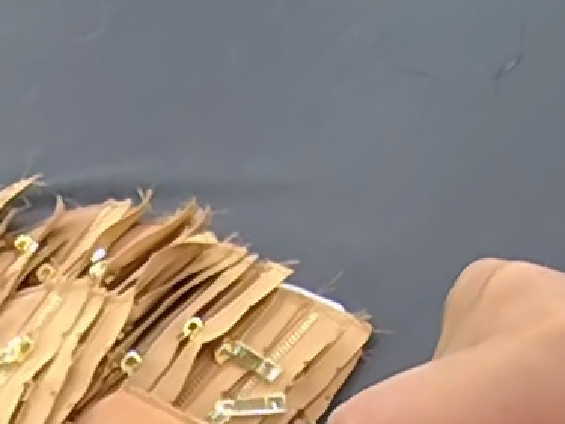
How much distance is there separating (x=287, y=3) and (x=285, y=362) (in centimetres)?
41.2

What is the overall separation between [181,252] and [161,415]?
0.330 ft

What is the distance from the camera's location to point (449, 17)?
68.6 cm

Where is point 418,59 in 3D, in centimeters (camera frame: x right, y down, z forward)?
(10.6, -11.8, 67.4)

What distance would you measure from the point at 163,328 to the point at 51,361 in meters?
0.060

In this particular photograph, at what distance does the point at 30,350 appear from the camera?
0.418 m

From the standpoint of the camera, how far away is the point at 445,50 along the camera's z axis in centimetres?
66.7

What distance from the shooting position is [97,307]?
0.441 metres

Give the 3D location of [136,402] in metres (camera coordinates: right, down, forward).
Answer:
(-0.066, 0.088, 0.416)

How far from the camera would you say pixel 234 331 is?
1.472ft

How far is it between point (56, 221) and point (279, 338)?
0.601 feet

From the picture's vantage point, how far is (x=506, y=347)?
14.6cm

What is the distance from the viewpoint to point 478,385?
0.141m

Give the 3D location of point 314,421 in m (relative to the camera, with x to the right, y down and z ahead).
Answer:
(0.017, 0.106, 0.439)

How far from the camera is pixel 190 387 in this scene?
428 millimetres

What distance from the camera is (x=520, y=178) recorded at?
55.5cm
